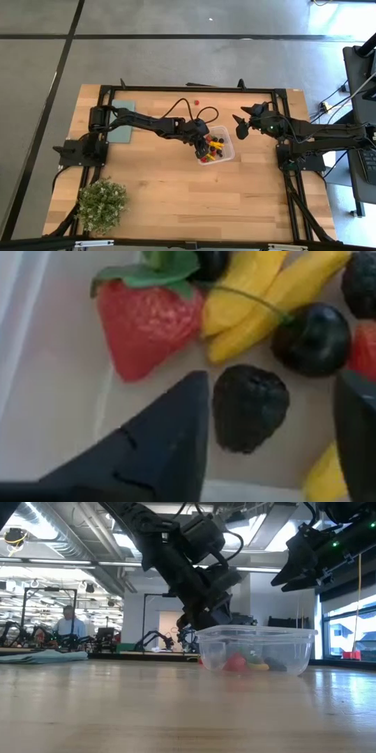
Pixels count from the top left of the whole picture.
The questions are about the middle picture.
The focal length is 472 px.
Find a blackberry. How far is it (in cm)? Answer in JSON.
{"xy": [251, 406], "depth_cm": 13.4}
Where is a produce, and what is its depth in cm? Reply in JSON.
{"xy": [264, 276], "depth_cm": 14.9}
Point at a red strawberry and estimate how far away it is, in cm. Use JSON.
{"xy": [144, 324], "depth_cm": 12.8}
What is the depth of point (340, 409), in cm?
8.9
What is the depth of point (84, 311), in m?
0.150
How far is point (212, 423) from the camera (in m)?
0.142
